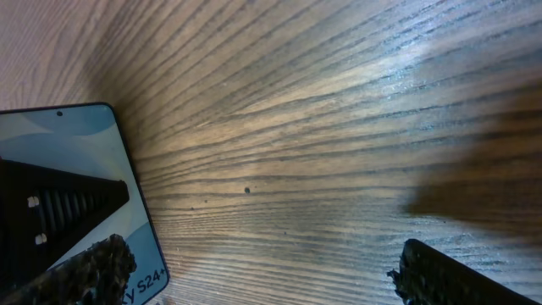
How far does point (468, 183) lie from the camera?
0.322ft

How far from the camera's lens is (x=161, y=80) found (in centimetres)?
17.7

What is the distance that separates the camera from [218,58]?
0.147 meters

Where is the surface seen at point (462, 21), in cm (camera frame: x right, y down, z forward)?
(6.3, -4.2, 8.8)

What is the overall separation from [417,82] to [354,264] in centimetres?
8.7

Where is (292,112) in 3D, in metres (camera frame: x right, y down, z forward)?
(0.011, -0.018, 0.130)

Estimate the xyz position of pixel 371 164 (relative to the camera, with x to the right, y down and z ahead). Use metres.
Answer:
(0.043, 0.006, 0.116)

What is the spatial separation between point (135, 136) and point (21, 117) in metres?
0.066

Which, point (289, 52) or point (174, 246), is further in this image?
point (174, 246)

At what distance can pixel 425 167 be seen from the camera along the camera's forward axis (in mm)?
105

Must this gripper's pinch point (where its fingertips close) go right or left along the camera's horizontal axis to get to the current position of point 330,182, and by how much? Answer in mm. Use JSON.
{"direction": "right", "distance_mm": 29}

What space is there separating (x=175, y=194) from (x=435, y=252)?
6.53 inches

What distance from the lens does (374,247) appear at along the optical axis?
0.124 meters

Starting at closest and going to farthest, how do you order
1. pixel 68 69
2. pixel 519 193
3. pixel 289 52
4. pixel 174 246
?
pixel 519 193, pixel 289 52, pixel 174 246, pixel 68 69

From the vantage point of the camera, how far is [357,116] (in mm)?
114

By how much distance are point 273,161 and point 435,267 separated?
0.277 ft

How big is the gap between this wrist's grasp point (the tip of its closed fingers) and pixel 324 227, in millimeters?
50

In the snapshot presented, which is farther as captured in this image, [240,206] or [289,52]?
[240,206]

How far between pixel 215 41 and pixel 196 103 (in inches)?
1.50

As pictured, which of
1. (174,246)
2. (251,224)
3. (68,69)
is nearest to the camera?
(251,224)

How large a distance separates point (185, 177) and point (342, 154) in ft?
0.368

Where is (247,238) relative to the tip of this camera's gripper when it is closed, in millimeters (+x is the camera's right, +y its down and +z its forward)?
(-13, 19, 74)

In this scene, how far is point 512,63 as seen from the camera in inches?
3.32

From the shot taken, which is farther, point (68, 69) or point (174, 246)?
point (68, 69)

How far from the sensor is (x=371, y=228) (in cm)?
12.3

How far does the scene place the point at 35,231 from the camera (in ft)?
0.498

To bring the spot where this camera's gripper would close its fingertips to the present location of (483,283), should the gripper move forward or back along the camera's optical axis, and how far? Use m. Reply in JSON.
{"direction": "back", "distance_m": 0.031}
